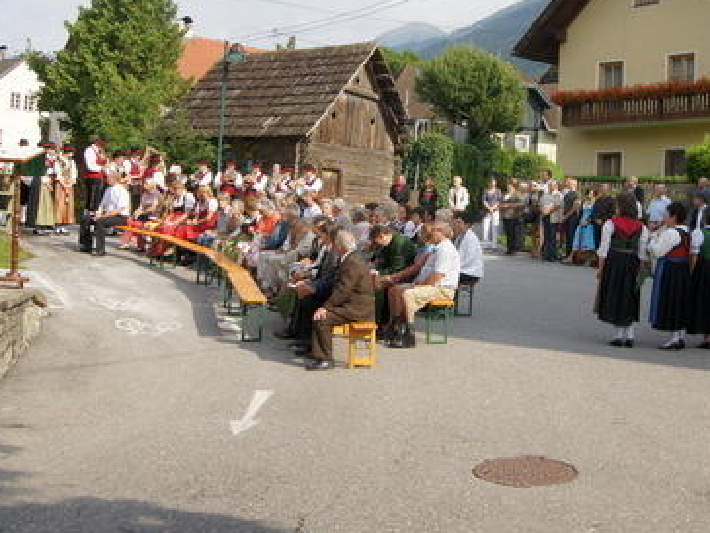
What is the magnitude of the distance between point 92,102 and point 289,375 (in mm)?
29249

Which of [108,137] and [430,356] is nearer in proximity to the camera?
[430,356]

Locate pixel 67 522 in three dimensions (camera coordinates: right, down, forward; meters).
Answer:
(-1.69, 1.51, 5.99)

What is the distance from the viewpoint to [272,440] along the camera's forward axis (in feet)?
25.2

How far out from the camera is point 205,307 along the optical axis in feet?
47.2

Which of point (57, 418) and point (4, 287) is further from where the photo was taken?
point (4, 287)

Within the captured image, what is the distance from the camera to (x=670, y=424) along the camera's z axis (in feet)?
25.6

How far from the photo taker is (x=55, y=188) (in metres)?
20.2

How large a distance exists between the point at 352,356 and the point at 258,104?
25838mm

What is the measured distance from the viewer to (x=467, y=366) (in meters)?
10.4

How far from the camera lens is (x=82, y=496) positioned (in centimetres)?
648

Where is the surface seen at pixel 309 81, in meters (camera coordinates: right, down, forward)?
(-1.66, -6.78, 35.22)

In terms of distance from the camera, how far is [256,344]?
1206 cm

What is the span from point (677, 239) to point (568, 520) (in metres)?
7.06

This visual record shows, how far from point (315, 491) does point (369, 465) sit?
2.07ft

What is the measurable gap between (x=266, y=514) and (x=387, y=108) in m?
32.3

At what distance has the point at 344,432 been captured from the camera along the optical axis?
25.7ft

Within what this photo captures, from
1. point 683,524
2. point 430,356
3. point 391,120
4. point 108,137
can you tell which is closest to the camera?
point 683,524

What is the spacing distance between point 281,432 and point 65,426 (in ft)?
6.15

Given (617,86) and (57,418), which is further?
(617,86)

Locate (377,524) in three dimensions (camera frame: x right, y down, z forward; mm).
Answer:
(138, 1496, 5701)

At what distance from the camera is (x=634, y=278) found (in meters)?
11.7

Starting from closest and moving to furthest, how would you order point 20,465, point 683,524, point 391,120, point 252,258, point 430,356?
point 683,524 < point 20,465 < point 430,356 < point 252,258 < point 391,120
